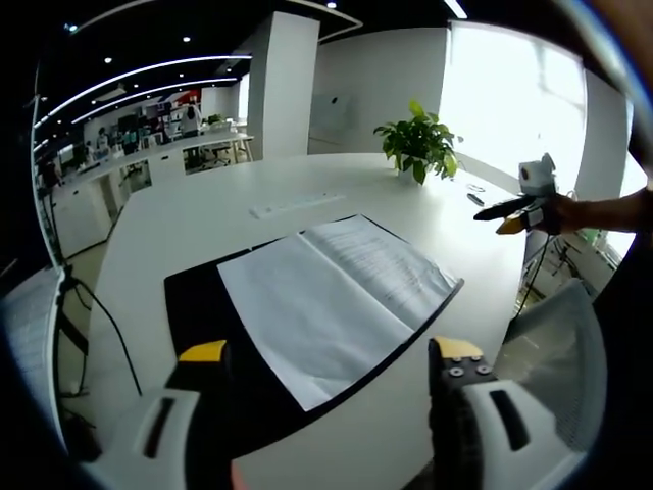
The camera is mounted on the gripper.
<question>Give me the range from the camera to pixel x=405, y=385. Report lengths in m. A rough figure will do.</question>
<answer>0.21 m</answer>
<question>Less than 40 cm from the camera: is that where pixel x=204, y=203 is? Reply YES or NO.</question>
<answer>NO</answer>
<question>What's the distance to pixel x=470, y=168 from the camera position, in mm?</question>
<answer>1907 mm</answer>
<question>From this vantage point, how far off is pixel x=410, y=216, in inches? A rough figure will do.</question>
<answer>23 in</answer>
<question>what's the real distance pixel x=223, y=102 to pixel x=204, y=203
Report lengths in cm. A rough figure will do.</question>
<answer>734 cm</answer>
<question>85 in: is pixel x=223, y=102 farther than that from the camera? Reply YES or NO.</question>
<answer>YES</answer>
